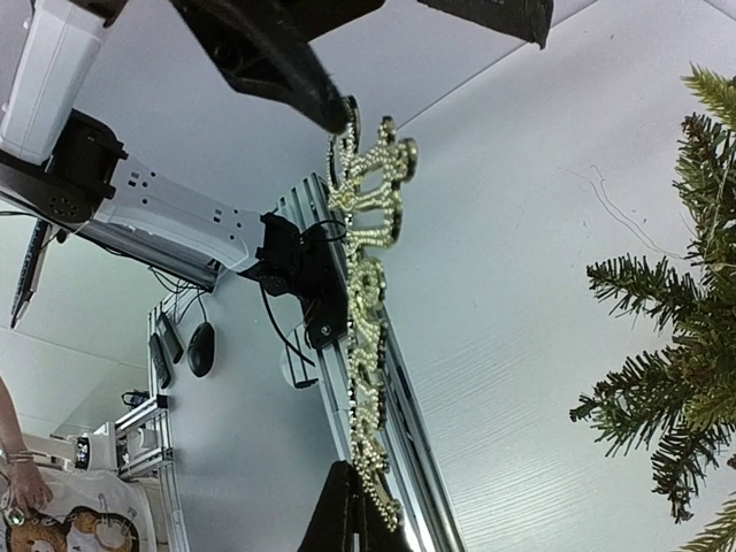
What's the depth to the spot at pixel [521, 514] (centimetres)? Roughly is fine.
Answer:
around 34 centimetres
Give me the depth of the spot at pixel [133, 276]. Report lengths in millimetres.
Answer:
around 1208 millimetres
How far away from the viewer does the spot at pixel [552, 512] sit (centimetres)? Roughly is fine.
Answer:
around 32 centimetres
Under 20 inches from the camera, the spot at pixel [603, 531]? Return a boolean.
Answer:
true
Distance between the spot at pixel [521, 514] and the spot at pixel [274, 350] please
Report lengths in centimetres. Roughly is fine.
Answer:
around 43 centimetres
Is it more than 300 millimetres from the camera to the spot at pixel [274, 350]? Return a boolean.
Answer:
true
